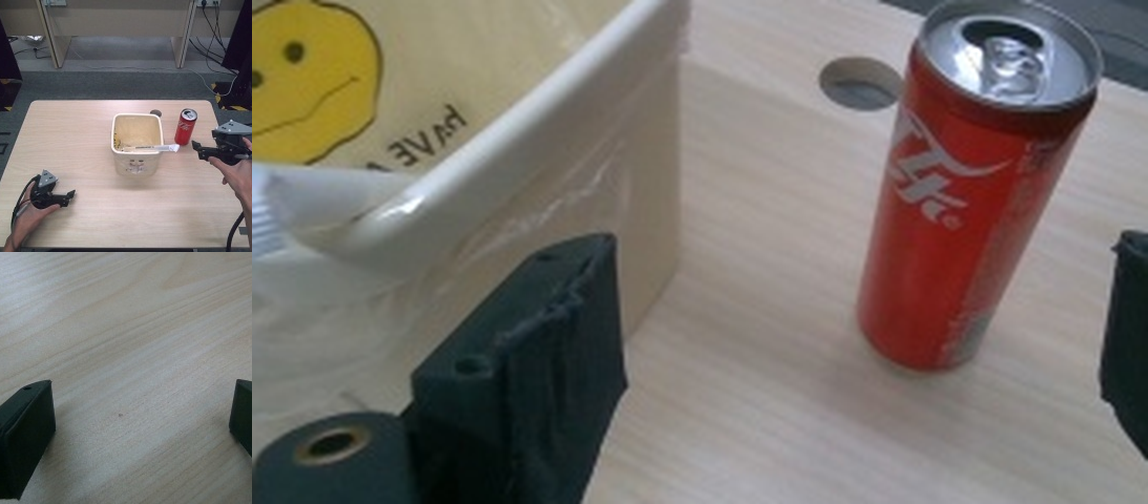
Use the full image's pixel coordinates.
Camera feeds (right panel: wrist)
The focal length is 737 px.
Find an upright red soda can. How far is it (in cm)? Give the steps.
Pixel: (966, 200)
Opposite edges: (892, 146), (1038, 218)
Apparent span = sqrt((1038 - 892)^2 + (218 - 146)^2) = 163 px
True span ≈ 5.2 cm
Depth = focal length * true span / apparent span = 737 * 5.2 / 163 = 23.5 cm
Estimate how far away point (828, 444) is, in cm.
28.8
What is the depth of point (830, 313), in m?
0.327
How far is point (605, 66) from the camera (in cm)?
20.4
